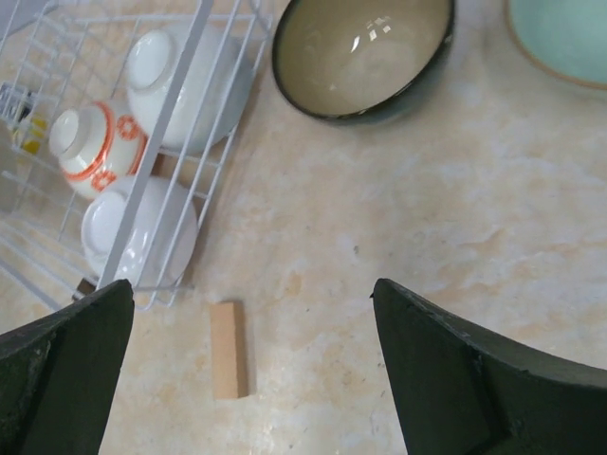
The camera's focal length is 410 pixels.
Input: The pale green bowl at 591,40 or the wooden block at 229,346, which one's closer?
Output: The pale green bowl
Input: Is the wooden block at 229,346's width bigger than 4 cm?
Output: No
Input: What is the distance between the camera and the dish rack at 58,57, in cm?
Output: Roughly 59.7 cm
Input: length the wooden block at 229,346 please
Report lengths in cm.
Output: Roughly 7.5 cm
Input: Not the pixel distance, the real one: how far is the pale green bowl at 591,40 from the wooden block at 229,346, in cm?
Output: Roughly 31.3 cm
